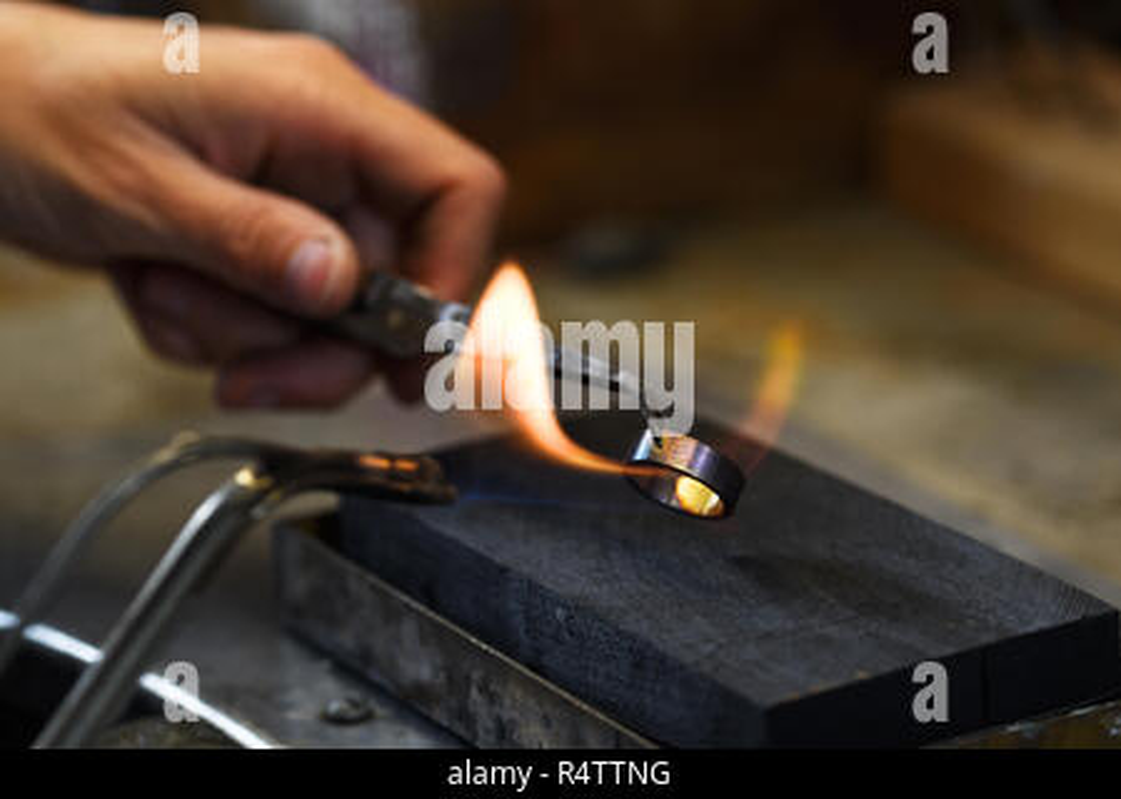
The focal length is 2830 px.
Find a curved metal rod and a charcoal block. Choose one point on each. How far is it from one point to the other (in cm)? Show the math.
Curved metal rod: pixel (210, 550), depth ≈ 54.7 cm
Charcoal block: pixel (740, 602), depth ≈ 51.2 cm
Difference across the image ≈ 10.0 cm
Depth difference = 54.7 - 51.2 = 3.5 cm
Straight-line distance = √(difference across the image² + depth difference²) = √(10.0² + 3.5²) = 10.6 cm
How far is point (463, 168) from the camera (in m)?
0.734
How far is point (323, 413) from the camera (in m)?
0.775
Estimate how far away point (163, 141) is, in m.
0.696
